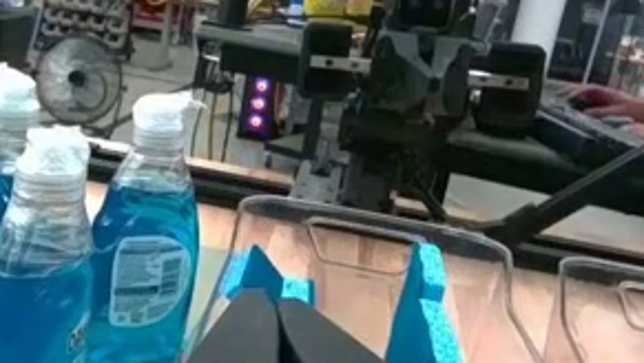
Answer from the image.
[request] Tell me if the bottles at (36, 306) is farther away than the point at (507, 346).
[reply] No.
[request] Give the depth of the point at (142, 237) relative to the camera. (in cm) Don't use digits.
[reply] Forty-two centimetres.
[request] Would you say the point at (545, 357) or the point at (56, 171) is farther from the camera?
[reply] The point at (545, 357).
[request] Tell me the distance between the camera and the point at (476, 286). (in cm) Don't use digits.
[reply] Forty-nine centimetres.
